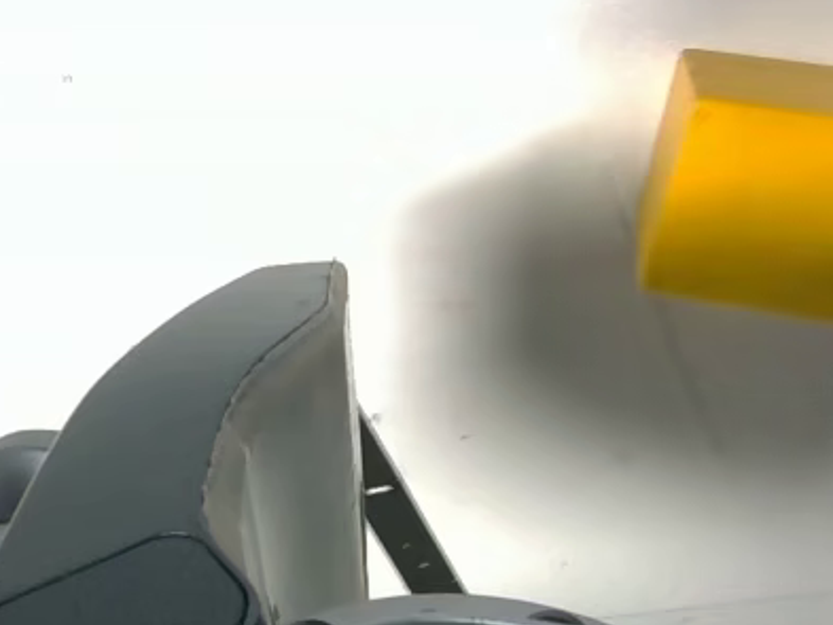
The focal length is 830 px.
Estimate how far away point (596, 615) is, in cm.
27.1
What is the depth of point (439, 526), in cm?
26.9
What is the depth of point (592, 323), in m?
0.217
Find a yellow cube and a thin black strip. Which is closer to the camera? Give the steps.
Yellow cube: at (789, 166), depth ~ 14.6 cm
Thin black strip: at (393, 513), depth ~ 27.2 cm
Comparison: 14.6 < 27.2
Answer: yellow cube
